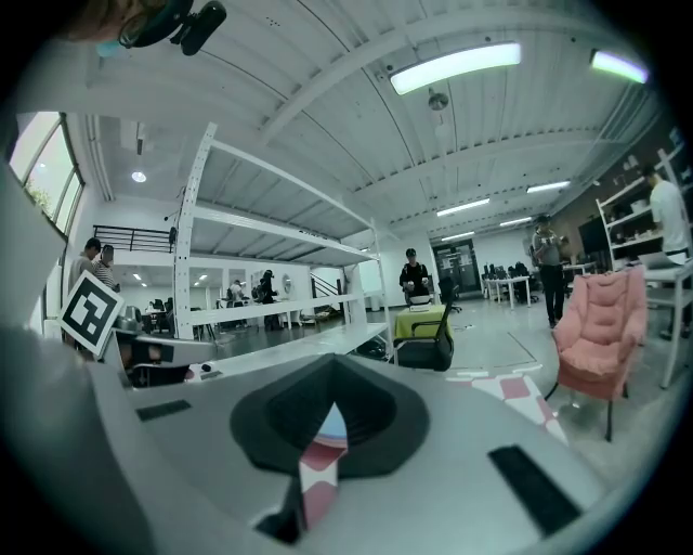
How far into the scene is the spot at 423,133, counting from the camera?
Roughly 1578 mm.
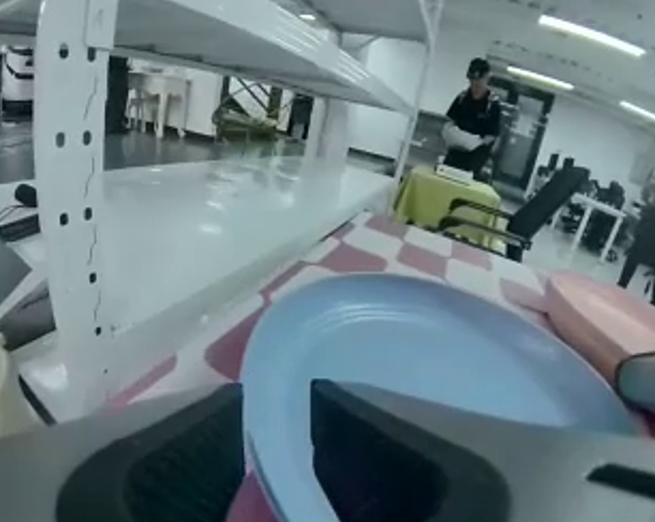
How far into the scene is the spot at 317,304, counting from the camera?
Roughly 226 mm.
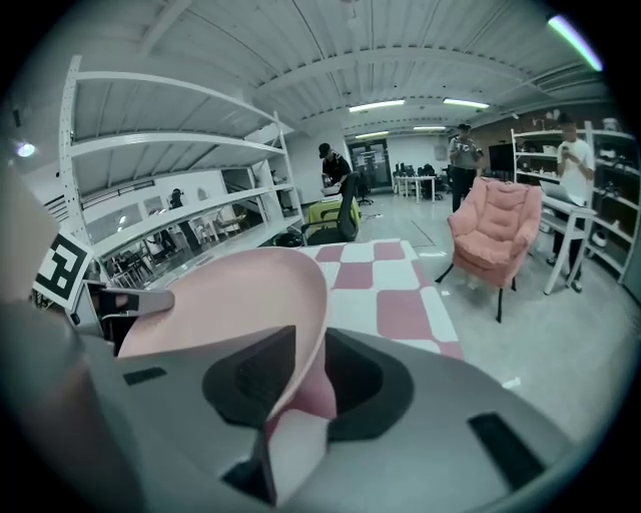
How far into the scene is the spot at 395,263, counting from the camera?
Roughly 265 mm.
